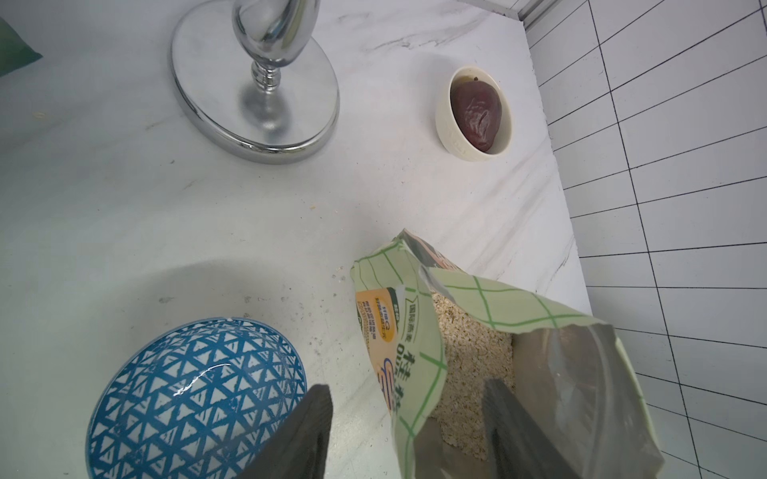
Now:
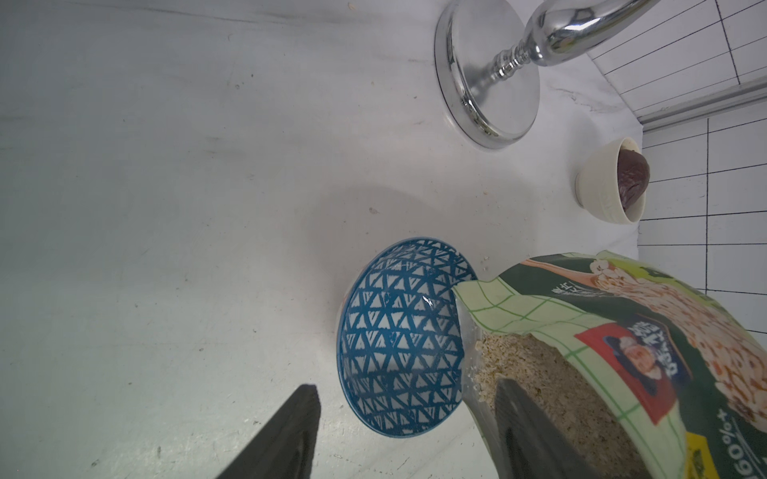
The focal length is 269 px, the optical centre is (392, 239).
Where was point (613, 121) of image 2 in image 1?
[477, 38]
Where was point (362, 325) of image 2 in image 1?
[183, 414]
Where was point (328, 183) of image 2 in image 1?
[93, 303]
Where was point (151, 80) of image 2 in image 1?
out of view
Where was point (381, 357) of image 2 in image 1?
[219, 430]
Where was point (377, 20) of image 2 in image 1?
[82, 111]
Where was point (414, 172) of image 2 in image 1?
[204, 236]
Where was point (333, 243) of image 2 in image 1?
[125, 354]
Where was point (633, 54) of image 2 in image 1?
out of view
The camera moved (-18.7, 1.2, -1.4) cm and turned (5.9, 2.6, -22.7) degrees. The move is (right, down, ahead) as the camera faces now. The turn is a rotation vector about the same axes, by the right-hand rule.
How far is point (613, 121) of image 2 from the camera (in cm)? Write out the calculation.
Same point in image 1: (477, 38)
Lens distortion: small, but non-square pixels can throw off triangulation
Depth by eye ≈ 50.1 cm
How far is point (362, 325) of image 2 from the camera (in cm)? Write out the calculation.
Same point in image 1: (183, 414)
Lens distortion: small, but non-square pixels can throw off triangulation
Depth by eye ≈ 20.0 cm
